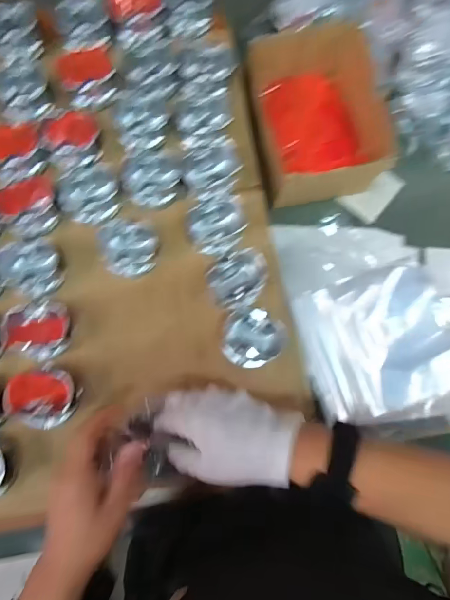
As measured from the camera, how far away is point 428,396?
0.533 m

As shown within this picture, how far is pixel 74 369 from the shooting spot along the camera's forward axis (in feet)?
1.465

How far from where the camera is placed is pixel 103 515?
1.018ft

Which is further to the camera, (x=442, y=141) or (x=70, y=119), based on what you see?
(x=442, y=141)

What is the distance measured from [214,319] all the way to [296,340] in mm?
124

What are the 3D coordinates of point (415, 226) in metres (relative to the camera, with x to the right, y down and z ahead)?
(0.321, -0.121, 0.692)

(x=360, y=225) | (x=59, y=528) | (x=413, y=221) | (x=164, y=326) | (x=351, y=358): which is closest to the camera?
(x=59, y=528)

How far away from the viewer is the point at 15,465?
0.421 meters

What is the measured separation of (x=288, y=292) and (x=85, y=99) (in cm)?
36.8

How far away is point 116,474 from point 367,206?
0.504m

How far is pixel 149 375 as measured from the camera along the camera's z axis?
18.18 inches

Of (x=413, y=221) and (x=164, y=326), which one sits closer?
(x=164, y=326)

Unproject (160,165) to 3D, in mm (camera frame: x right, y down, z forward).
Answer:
(-82, -167, 496)

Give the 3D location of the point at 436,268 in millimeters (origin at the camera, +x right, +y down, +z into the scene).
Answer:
(308, -44, 596)

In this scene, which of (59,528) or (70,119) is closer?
(59,528)

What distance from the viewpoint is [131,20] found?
0.536 meters

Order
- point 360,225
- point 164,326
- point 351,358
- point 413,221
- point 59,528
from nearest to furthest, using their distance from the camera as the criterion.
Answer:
1. point 59,528
2. point 164,326
3. point 351,358
4. point 360,225
5. point 413,221

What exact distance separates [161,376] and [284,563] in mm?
253

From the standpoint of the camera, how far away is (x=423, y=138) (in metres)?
0.618

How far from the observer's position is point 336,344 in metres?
0.542

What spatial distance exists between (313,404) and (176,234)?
286 millimetres

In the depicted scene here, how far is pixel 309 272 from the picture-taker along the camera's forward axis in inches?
22.20

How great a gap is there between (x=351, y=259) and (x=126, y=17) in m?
0.445
